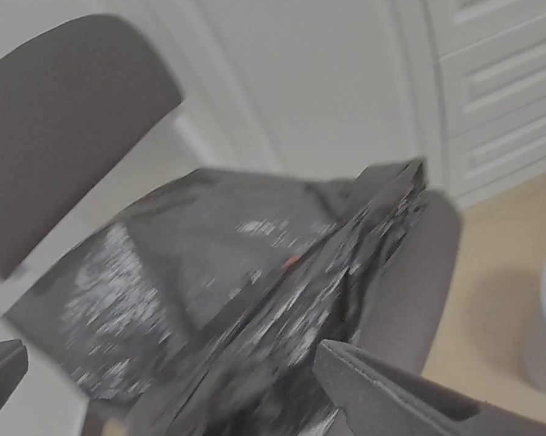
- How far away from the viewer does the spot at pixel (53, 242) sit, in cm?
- 57.9 cm
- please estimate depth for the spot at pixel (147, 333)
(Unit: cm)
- 29.0 cm
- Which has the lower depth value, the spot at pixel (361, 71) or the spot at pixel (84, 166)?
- the spot at pixel (84, 166)
